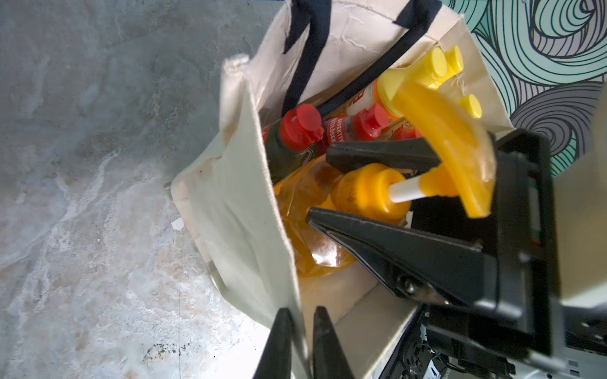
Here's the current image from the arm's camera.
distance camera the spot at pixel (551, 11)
Roughly 0.374 m
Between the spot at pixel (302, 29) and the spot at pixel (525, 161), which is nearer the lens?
The spot at pixel (525, 161)
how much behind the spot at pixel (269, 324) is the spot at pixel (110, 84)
Roughly 0.131 m
